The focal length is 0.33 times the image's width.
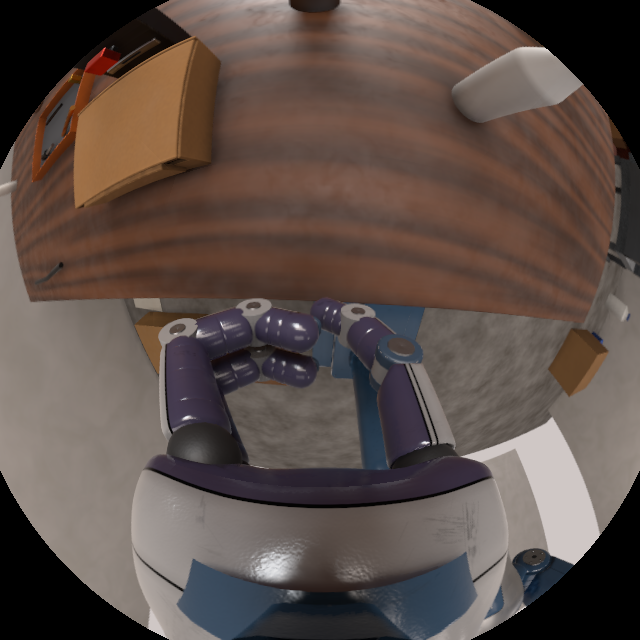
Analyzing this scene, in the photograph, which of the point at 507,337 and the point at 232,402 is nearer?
the point at 507,337

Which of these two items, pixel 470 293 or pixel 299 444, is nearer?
pixel 470 293

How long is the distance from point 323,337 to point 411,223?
82.8 cm

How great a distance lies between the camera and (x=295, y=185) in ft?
0.65

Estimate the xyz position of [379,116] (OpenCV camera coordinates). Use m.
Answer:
(0.065, -0.221, 0.150)

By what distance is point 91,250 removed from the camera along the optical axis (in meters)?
0.22

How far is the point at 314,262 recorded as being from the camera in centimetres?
24.6

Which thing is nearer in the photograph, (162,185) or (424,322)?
(162,185)

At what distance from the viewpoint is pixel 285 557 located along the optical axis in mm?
15

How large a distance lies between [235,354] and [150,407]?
215.1cm

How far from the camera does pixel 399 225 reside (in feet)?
0.71

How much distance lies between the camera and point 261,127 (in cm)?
16.0

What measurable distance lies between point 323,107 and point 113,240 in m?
0.37

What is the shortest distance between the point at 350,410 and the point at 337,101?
1.82 m

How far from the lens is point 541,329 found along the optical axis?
1192mm

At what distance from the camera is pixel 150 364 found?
1.48 m

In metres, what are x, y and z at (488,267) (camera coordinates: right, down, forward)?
(0.242, -0.076, 0.233)

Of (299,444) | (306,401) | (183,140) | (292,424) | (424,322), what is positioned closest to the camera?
(183,140)

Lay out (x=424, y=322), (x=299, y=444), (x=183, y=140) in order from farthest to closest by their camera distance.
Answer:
(x=299, y=444)
(x=424, y=322)
(x=183, y=140)

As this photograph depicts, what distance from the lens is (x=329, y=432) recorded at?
1864 mm

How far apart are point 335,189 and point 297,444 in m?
2.38

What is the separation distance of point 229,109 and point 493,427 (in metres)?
3.71

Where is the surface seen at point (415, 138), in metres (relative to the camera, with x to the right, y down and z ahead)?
(0.107, -0.203, 0.160)
